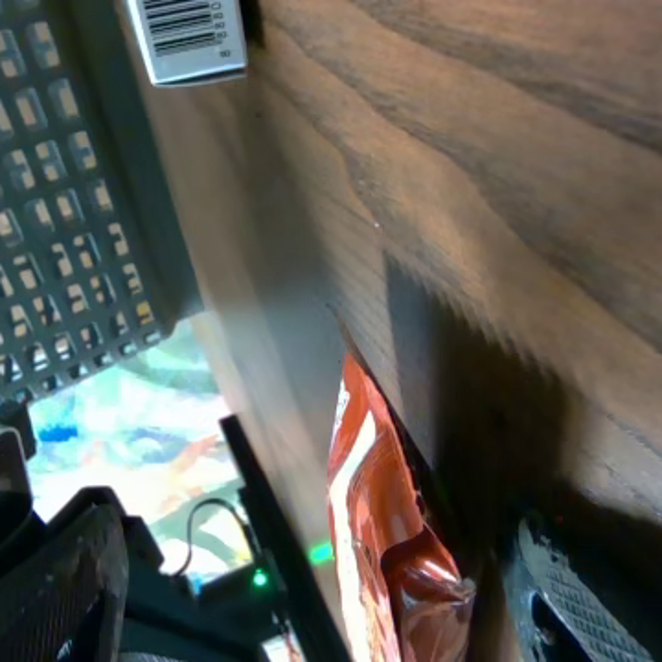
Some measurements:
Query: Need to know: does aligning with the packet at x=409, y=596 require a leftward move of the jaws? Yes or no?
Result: No
